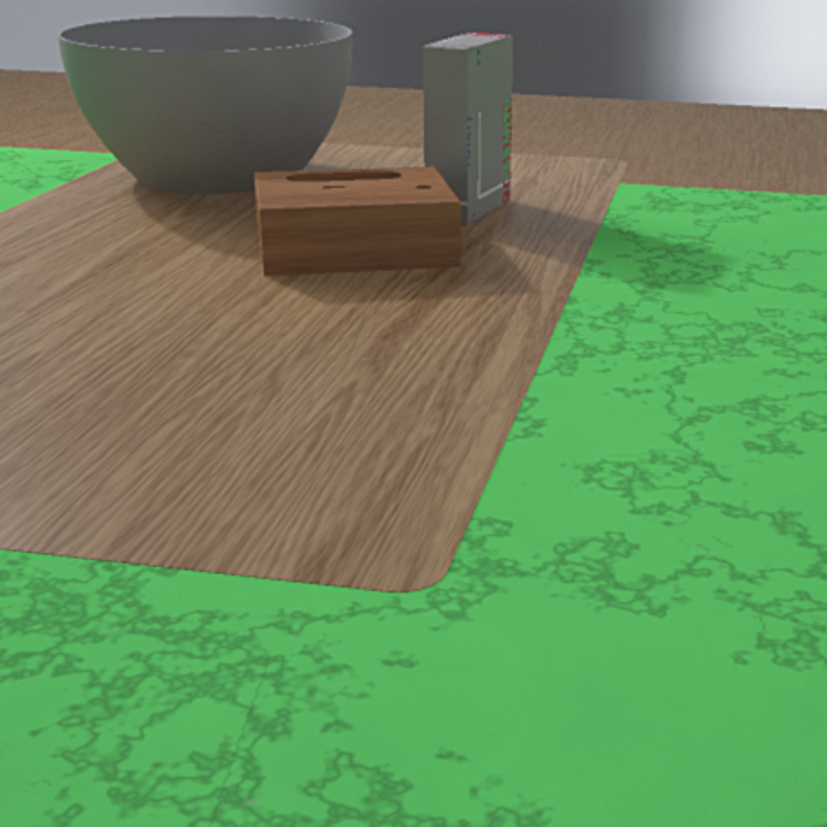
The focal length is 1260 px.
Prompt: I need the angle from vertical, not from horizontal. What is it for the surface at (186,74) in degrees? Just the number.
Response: 6

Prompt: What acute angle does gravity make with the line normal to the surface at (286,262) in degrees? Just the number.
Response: 90

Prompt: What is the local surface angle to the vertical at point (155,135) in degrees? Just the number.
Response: 24

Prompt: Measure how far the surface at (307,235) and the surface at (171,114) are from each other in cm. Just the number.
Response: 15.6

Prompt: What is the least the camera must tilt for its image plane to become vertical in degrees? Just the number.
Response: 24

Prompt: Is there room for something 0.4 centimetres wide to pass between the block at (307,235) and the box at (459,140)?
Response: Yes

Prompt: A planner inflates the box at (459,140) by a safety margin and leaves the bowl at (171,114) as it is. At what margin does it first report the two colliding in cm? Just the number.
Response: 7.7

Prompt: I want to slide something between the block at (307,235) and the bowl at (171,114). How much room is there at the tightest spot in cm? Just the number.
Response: 6.3

